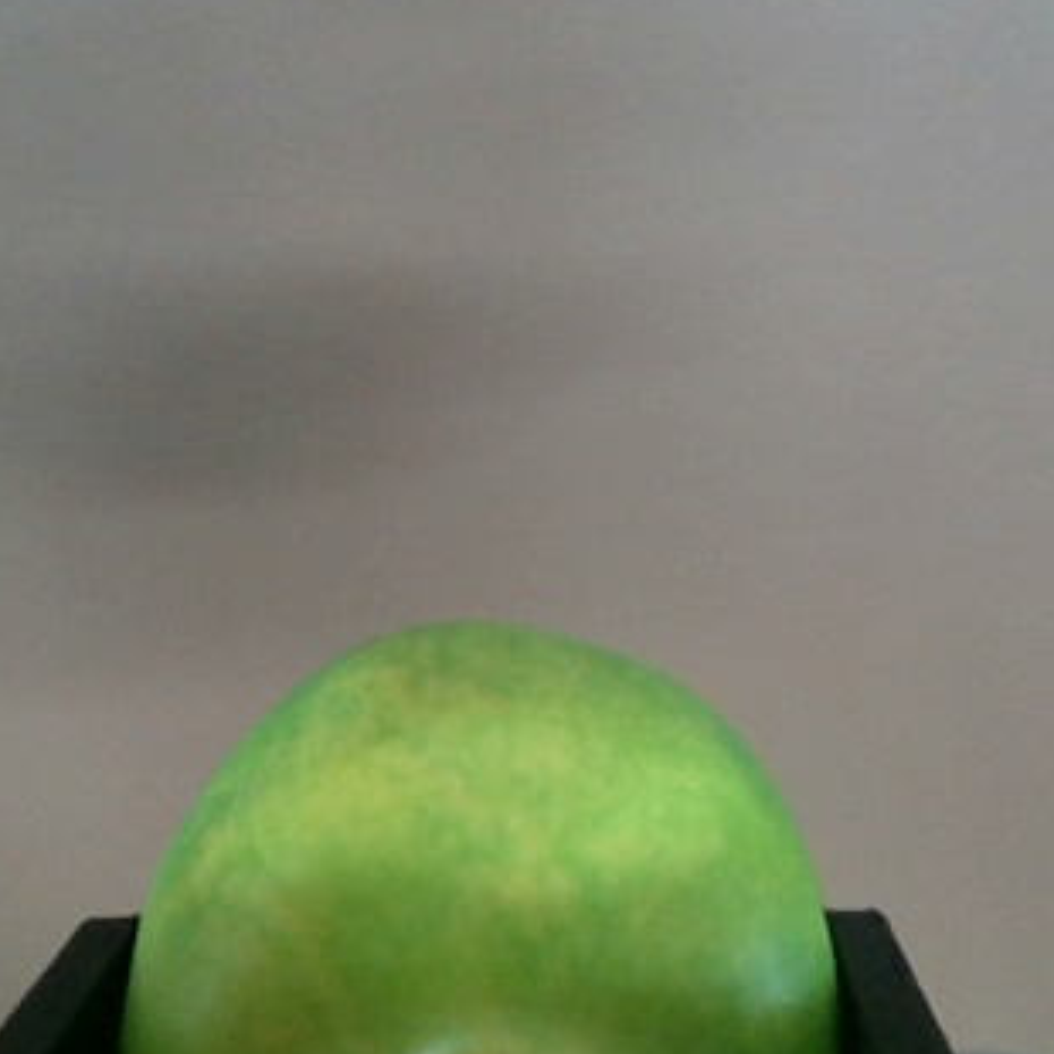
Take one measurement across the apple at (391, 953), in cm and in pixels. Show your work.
True size ≈ 7.2 cm
Opposite edges: (137, 953), (831, 953)
Size in the image = 831 − 137 = 694 px
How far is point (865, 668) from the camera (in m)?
0.526
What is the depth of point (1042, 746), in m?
0.541
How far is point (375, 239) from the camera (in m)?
0.451
